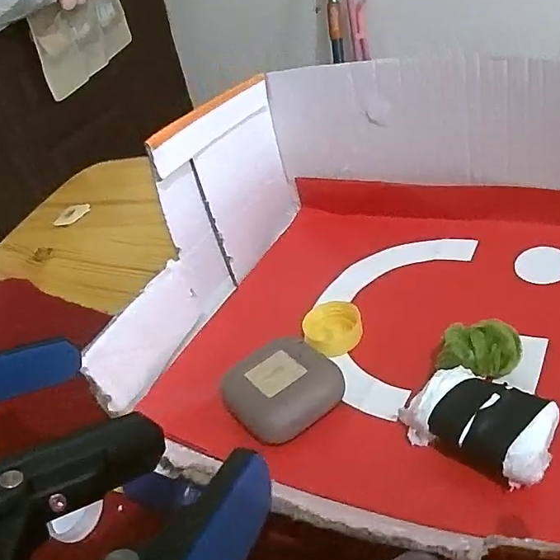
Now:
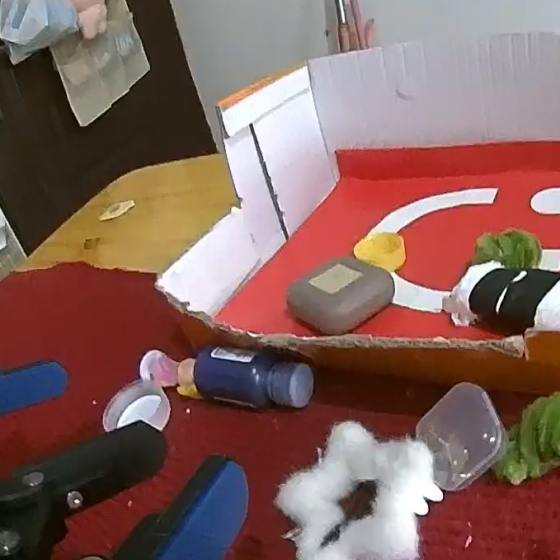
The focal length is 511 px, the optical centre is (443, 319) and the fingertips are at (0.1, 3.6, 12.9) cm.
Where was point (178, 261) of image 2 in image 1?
[104, 333]
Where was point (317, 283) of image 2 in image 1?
[254, 377]
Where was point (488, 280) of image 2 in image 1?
[453, 396]
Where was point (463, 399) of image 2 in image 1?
out of view
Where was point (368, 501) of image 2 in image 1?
out of view
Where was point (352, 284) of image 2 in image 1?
[293, 385]
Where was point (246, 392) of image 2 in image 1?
[171, 512]
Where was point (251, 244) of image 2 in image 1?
[191, 300]
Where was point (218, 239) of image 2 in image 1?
[150, 302]
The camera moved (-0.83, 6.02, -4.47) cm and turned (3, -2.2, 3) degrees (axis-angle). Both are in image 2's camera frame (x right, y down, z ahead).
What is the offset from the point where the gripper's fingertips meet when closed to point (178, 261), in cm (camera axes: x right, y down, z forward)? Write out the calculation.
In image 1: (104, 333)
Lens distortion: too large to triangulate
Estimated depth ≈ 26.0 cm
Right of the camera ≈ -15.0 cm
Down from the camera ≈ -3.3 cm
Offset = (right, down, depth) − fingertips = (-15.0, -3.3, 26.0) − (0.1, 3.6, 12.9) = (-15.1, -6.9, 13.1) cm
Between the fingers? no
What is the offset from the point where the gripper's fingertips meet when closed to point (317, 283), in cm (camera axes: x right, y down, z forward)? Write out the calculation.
In image 1: (254, 377)
Lens distortion: small
Corrected for the turn = (254, 377) rotated by (-3, 2.2, -3) degrees = (279, 413)
Disparity in y = 413 − 283 = 130 px
Pixels from centre = 413 − 319 = 94 px
Depth = (focal length × move down − pixels from centre × move ahead) / disparity = (511 × 6.02 − 94 × (-4.47)) / 130 = (3076.22 − (-420.18)) / 130 = 3496.4 / 130 = 26.9 cm
Right of the camera ≈ -6.8 cm
Down from the camera ≈ -1.9 cm
Offset = (right, down, depth) − fingertips = (-6.8, -1.9, 26.9) − (0.1, 3.6, 12.9) = (-6.9, -5.5, 14.0) cm
Between the fingers? no
